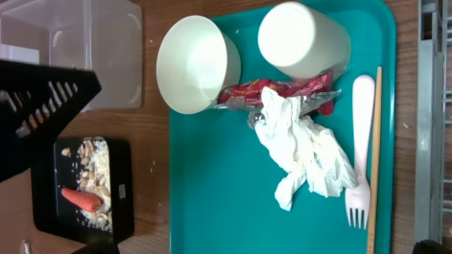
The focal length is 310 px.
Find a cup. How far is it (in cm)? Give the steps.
Position in the image: (303, 35)
Opposite edges: (289, 75), (320, 12)
Span in the image = √((320 - 289)² + (75 - 12)²) = 70 px
Actual span ≈ 6.1 cm
Distance = focal length · actual span / span in the image = 310 · 6.1 / 70 = 27.0 cm
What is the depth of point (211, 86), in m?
0.412
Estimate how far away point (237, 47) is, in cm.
40.1
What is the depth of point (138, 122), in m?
0.509
